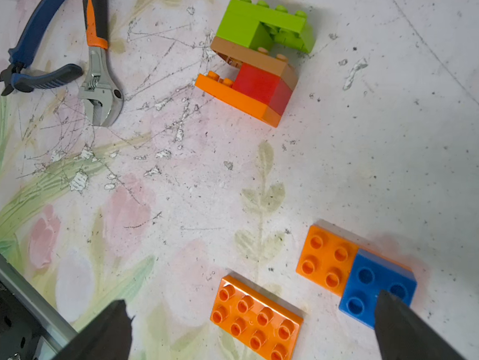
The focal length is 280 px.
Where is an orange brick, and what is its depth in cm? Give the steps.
Pixel: (250, 316)
Endpoints: (215, 298), (294, 345)
Size in the image = sqrt((294 - 215)^2 + (345 - 298)^2) = 92 px
Physical size ≈ 6.3 cm
Depth = focal length * physical size / size in the image = 280 * 6.3 / 92 = 19.2 cm
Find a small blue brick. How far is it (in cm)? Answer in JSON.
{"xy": [377, 275], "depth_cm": 15.2}
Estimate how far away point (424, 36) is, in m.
0.18
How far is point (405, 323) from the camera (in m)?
0.08
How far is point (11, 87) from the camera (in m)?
0.36
